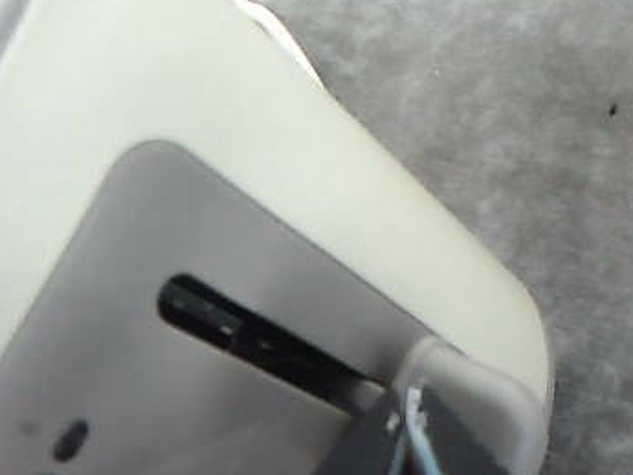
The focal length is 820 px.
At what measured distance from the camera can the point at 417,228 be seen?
0.520 feet

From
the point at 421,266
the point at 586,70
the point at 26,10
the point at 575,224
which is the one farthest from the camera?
the point at 586,70

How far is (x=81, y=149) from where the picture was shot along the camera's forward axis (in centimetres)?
10.1

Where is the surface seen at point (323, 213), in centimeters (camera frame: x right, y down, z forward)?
(0.1, -0.4, 13.3)

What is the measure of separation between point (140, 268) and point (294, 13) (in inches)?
11.53

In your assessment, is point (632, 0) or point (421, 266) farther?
point (632, 0)

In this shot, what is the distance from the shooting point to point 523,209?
10.04 inches

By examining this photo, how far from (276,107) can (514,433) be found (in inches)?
3.58

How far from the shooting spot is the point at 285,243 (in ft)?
0.408

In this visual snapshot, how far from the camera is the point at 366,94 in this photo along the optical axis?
0.325 metres

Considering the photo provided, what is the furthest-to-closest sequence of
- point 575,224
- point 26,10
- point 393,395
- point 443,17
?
point 443,17 → point 575,224 → point 393,395 → point 26,10

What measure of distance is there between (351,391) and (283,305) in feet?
0.091

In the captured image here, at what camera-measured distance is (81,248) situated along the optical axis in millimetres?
102

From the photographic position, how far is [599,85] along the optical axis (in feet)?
0.850

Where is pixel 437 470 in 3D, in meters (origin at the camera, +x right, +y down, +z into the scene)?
(0.015, 0.028, 0.099)

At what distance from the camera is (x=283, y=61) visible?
0.450ft

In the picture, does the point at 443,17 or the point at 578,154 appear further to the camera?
the point at 443,17

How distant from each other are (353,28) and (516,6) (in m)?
0.078

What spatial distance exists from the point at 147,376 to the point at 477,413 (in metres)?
0.078

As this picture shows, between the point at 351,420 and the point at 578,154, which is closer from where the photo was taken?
the point at 351,420

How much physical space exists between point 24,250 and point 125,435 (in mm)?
29

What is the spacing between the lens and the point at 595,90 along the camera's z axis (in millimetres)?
259

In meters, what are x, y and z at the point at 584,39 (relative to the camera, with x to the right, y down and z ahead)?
(0.090, -0.067, 0.271)
